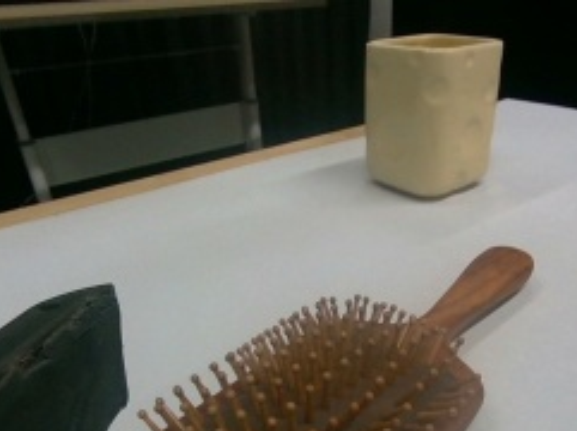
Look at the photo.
I'm curious how wide the cup near <434, 111> is.
A) 591 mm B) 100 mm C) 327 mm D) 181 mm
B)
Depth estimate for the cup near <434, 111>, please.
A) 369 mm B) 170 mm
A)
